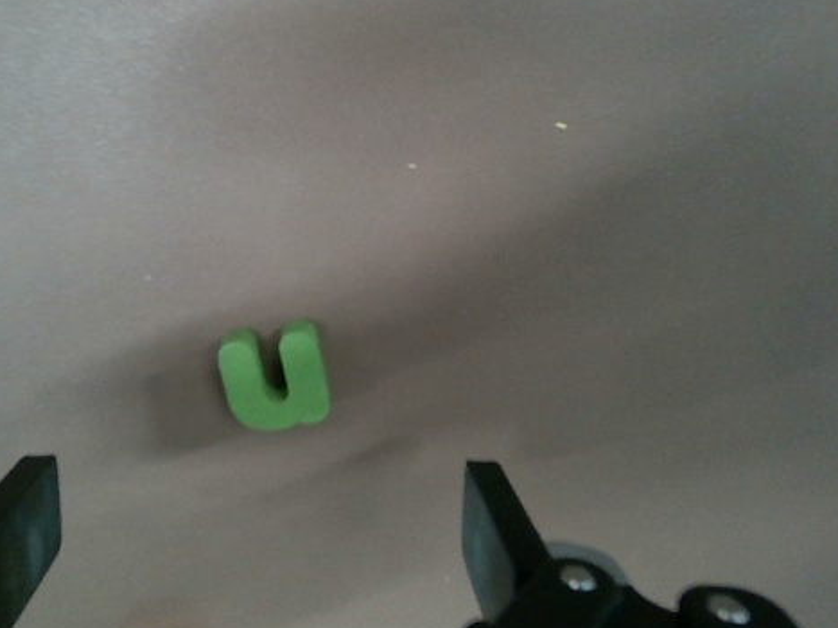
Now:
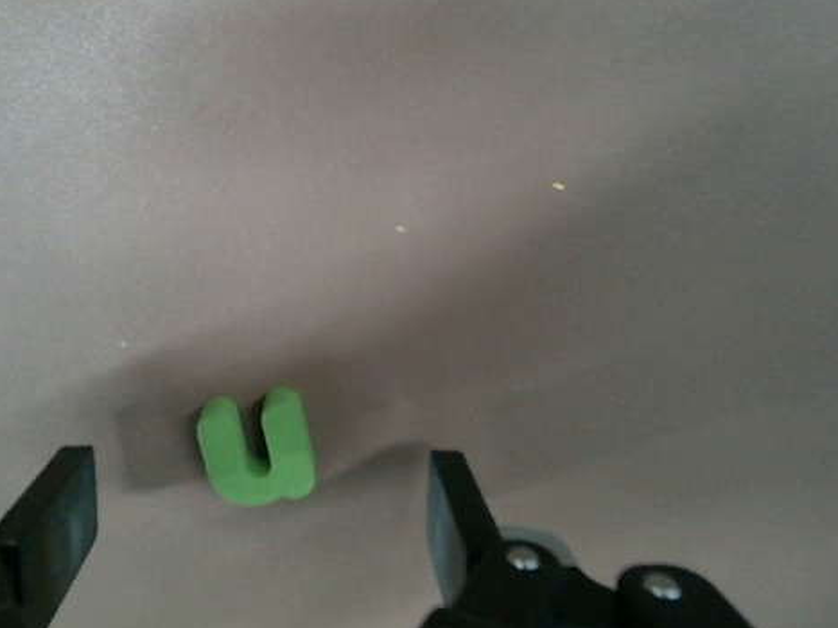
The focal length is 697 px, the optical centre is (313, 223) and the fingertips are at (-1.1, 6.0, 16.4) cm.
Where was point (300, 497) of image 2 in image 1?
[316, 423]
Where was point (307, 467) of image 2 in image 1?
[322, 393]
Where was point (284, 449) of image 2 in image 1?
[301, 375]
